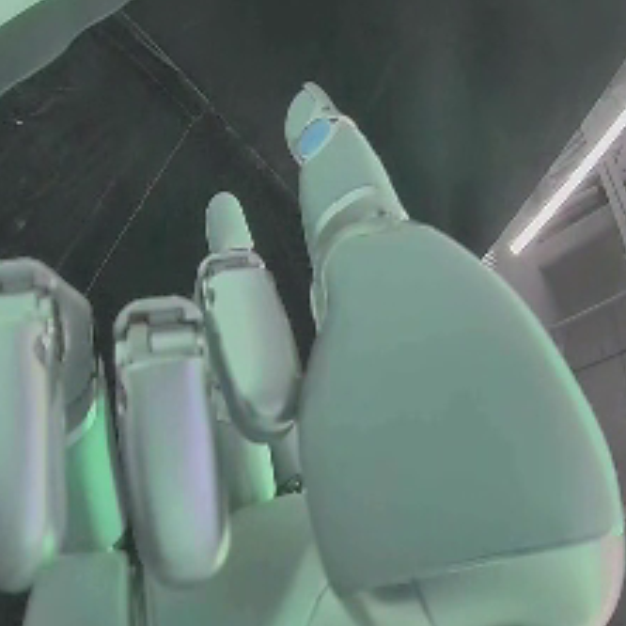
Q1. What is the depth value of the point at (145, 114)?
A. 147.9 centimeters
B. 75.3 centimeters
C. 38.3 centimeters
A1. B

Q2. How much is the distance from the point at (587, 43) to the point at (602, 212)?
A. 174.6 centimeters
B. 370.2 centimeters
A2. A

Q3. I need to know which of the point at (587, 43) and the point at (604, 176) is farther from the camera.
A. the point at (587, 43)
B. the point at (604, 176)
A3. B

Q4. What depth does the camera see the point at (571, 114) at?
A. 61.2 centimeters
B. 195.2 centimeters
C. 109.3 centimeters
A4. C

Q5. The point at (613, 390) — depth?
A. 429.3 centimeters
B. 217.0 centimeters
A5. B

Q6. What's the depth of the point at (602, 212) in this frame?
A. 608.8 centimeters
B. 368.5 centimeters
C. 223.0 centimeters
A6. C

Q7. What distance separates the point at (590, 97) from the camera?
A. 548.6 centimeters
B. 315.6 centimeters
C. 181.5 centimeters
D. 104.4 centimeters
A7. D

